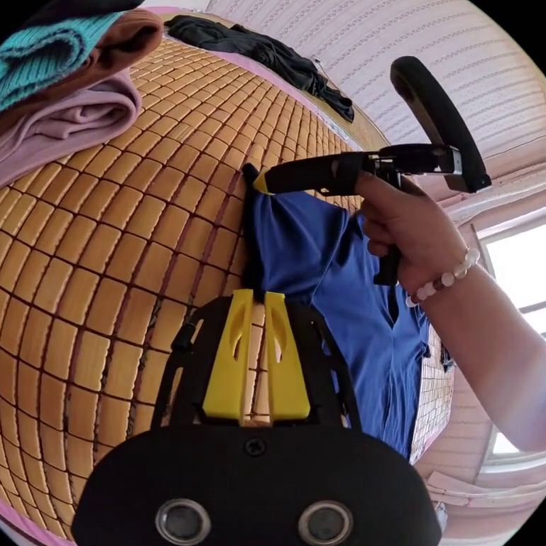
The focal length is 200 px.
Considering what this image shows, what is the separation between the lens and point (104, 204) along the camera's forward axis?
0.427 ft

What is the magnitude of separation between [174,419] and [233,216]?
0.620 feet

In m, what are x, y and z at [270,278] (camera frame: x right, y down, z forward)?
(-0.003, 0.006, 0.205)

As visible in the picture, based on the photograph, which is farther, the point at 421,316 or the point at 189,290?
the point at 421,316

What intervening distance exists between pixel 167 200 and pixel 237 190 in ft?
0.267

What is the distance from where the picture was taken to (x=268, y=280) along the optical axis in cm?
20.1

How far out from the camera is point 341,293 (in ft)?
0.906

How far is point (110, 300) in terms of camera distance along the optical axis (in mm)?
117

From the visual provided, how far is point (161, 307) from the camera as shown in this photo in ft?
0.460

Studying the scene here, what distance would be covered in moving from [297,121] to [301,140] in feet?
0.262

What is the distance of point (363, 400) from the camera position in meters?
0.252

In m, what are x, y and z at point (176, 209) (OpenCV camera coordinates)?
(-0.089, -0.060, 0.169)

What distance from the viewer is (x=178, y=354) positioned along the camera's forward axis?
0.073m

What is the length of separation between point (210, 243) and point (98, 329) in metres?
0.121

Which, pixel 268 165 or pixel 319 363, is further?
pixel 268 165

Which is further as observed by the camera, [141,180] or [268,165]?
[268,165]

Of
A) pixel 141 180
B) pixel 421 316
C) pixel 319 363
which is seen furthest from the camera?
pixel 421 316

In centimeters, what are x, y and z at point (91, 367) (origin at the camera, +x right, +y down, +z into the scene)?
(-12.7, 6.4, 9.4)

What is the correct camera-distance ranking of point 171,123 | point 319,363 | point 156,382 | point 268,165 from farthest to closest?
point 268,165 → point 171,123 → point 156,382 → point 319,363

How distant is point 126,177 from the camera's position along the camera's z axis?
0.146 metres

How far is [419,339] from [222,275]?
564mm

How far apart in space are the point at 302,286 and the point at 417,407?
516 millimetres

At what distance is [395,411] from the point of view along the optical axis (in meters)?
0.308
